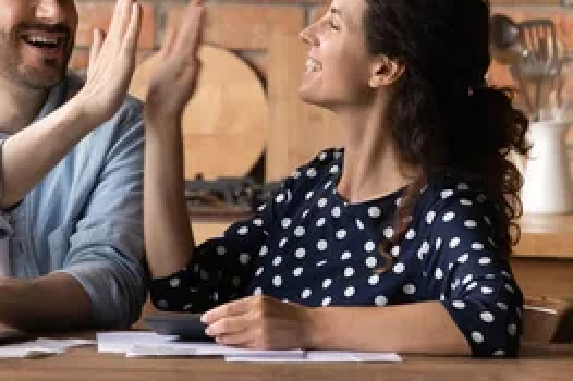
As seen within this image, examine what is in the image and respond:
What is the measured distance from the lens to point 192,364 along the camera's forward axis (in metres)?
3.61

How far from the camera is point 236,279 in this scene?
14.3ft

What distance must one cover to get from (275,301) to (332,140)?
2.64 m

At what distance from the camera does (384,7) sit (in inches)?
163

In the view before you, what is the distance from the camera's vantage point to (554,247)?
5.60 meters

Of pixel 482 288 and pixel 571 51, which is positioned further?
pixel 571 51

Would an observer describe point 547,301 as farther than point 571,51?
No

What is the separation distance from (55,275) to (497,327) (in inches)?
27.1

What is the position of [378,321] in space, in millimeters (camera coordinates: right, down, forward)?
(110, 158, 3748)

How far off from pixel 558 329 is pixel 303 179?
42 cm

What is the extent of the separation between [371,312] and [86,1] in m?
3.04

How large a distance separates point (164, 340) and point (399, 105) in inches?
19.7

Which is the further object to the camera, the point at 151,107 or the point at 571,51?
the point at 571,51

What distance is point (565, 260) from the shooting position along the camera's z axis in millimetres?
5640

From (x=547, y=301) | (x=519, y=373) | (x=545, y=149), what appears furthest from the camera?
(x=545, y=149)

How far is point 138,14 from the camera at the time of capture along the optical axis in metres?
4.01

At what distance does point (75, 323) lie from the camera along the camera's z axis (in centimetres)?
412

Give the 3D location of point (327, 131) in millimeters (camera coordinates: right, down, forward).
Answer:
(86, -122, 6424)

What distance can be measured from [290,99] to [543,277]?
1020 millimetres

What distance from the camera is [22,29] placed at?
4486 millimetres

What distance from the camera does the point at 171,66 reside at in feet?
13.5

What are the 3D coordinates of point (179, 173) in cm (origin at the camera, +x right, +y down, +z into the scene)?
(-15, -2, 427)

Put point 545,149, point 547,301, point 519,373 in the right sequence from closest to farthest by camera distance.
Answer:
point 519,373 → point 547,301 → point 545,149
